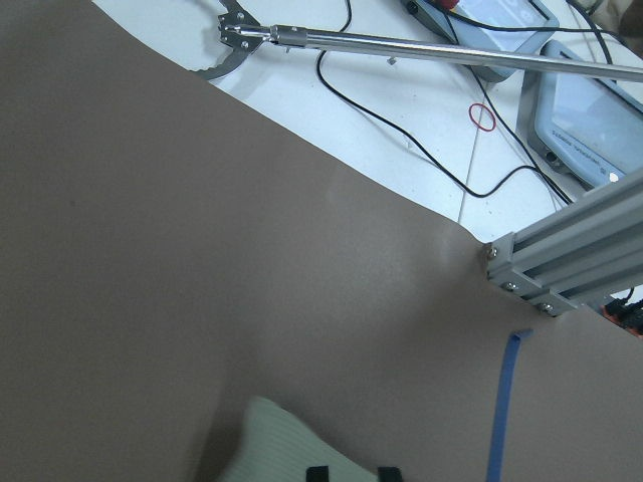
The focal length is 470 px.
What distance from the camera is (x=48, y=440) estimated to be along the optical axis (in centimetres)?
19.3

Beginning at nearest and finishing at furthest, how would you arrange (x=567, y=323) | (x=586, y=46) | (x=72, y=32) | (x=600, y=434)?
(x=72, y=32)
(x=600, y=434)
(x=567, y=323)
(x=586, y=46)

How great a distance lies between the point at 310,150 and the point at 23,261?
17.8 cm

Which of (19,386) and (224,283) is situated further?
(224,283)

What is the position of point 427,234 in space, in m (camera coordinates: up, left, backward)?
(0.006, -0.074, -0.326)

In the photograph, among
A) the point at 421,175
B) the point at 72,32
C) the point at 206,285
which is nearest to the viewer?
the point at 206,285

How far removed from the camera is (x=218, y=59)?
446 millimetres

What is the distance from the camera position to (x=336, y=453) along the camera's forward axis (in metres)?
0.228

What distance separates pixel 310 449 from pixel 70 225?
0.526ft

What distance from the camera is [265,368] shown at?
0.243m

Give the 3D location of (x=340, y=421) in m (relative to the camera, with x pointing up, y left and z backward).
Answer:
(-0.094, -0.010, -0.248)

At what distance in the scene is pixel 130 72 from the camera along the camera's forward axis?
27.8 cm

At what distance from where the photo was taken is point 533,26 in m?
0.674

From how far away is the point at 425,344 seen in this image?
290 mm

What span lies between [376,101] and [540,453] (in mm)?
375

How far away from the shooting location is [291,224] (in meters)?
0.284

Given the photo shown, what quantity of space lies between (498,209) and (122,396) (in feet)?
1.469

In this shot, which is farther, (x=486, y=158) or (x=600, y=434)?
(x=486, y=158)

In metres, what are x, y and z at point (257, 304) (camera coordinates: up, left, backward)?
(-0.033, 0.035, -0.255)

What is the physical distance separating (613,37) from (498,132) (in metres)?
0.451

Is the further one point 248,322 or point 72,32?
point 72,32

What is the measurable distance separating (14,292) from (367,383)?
0.181 meters

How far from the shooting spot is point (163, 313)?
23.2 cm
